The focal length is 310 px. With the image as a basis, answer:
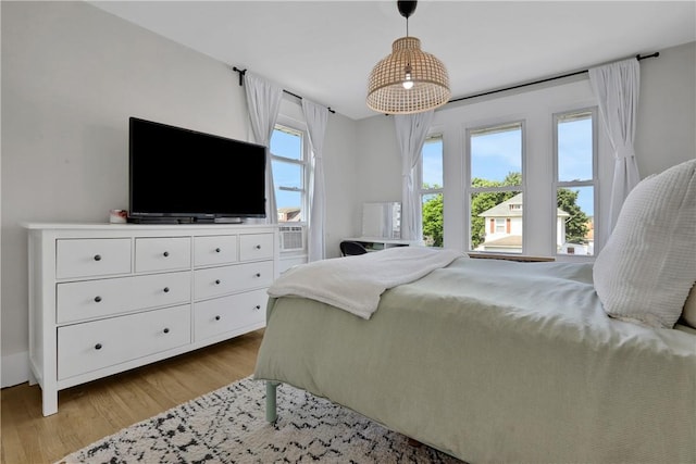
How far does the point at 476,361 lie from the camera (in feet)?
2.98

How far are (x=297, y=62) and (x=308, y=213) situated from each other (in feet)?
5.57

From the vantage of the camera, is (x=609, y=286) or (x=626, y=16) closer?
(x=609, y=286)

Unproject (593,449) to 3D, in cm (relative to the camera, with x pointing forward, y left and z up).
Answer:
(73, -58, -51)

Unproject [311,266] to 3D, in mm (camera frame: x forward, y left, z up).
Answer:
(1415, 165, -157)

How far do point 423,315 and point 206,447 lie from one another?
113 centimetres

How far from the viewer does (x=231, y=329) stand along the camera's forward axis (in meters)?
2.44

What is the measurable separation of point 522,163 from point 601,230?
1055mm

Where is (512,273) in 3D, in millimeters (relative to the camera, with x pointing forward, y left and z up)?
(1636, -862, -216)

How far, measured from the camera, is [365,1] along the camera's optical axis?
2203 millimetres

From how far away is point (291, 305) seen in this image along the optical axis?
1340mm

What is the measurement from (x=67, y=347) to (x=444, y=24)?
328 cm

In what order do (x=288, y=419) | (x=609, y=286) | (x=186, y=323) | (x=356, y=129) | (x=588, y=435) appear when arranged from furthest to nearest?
(x=356, y=129)
(x=186, y=323)
(x=288, y=419)
(x=609, y=286)
(x=588, y=435)

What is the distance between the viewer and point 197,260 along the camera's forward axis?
7.32ft

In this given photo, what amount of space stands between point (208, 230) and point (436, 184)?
2994mm

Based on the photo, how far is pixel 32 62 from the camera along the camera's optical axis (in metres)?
1.99

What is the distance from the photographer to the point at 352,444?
1.36 meters

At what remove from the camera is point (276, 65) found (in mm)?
3080

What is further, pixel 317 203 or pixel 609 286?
pixel 317 203

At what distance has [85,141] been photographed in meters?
2.20

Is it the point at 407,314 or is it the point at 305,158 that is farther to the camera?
the point at 305,158

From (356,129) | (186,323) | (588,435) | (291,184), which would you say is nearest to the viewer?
(588,435)

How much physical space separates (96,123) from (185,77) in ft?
2.80
